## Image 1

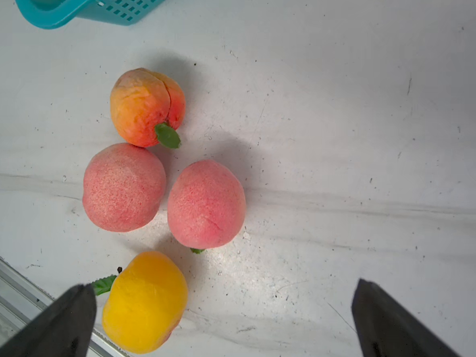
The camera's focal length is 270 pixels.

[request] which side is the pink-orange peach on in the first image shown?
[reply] left
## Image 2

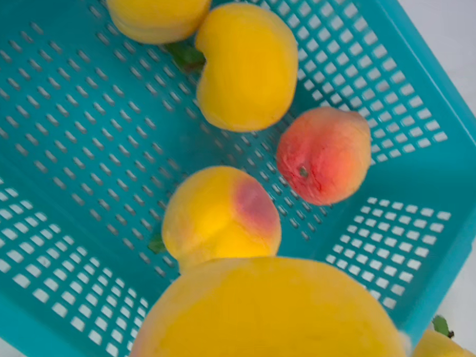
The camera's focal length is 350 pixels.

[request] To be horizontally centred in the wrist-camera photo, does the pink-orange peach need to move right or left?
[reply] left
